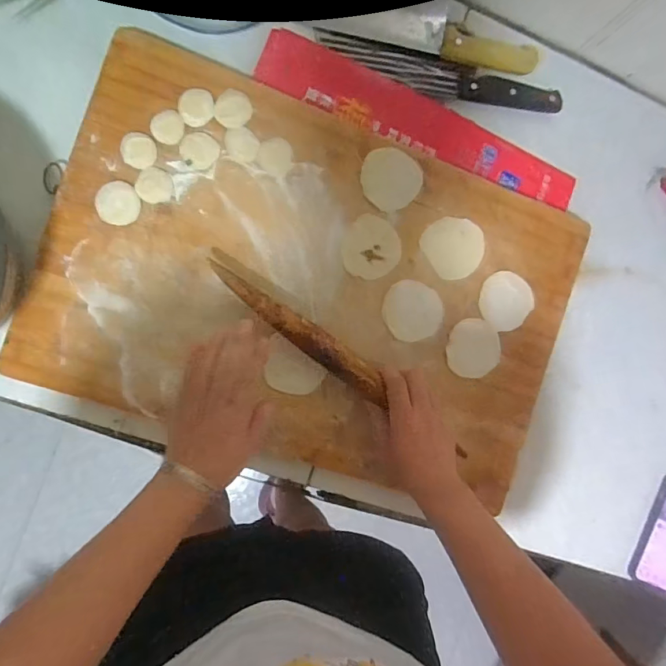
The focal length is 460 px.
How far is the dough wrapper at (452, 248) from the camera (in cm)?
52.5
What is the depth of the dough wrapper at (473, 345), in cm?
53.3
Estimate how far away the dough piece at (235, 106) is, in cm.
47.9
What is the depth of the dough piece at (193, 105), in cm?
46.9
